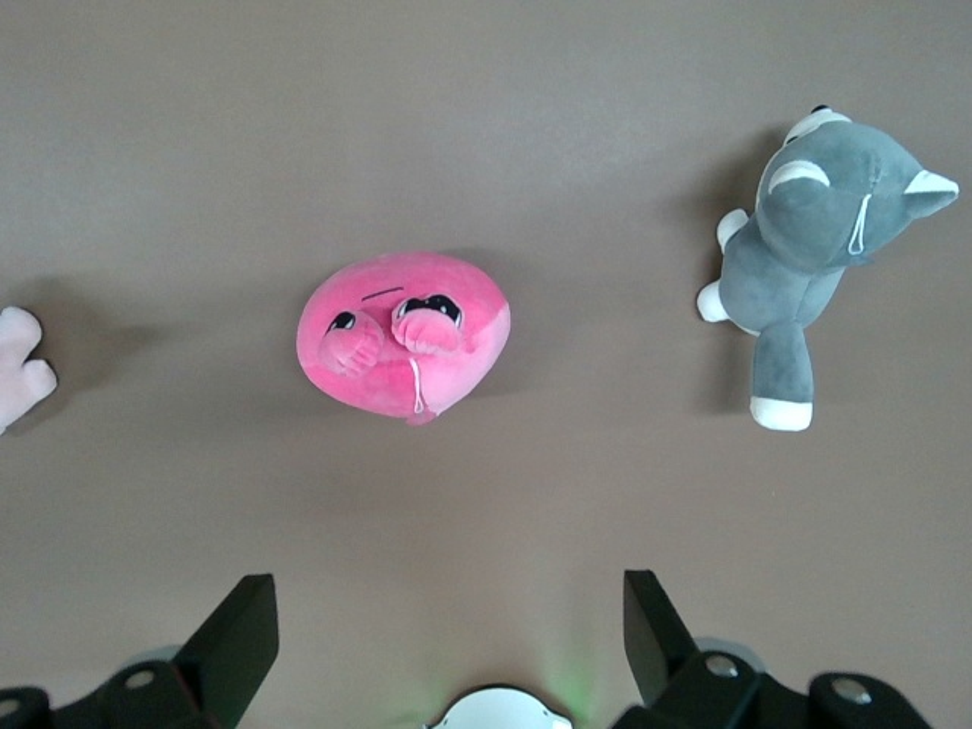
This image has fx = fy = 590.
Should the hand be moved left or right to match up with the dog plush located at (813, 251)? right
How should the TCP move, along its own three axes, to reach the pink toy located at (404, 334)? Roughly is fine. 5cm to the left, 5cm up, 27cm forward
how much further forward from the jaw tips to the dog plush located at (813, 251)
Roughly is fine. 32cm
Looking at the wrist camera feed, what's the up/down separation between the dog plush located at (813, 251) and the gripper's pointing line? Roughly is fine. 12cm up
